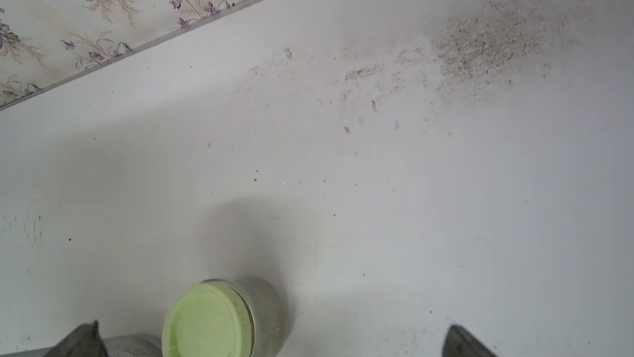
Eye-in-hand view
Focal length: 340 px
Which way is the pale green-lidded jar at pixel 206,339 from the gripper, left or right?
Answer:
left
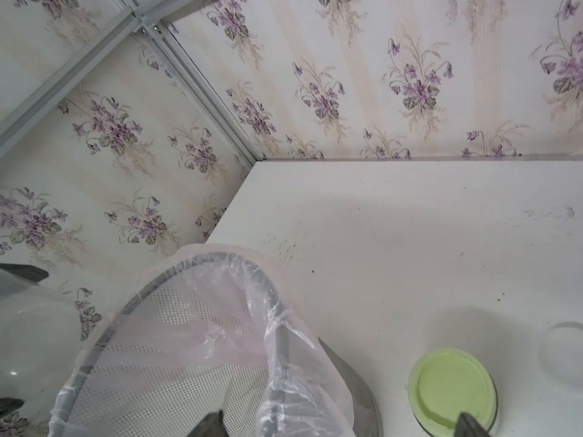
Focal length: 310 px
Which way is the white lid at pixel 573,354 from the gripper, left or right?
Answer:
right
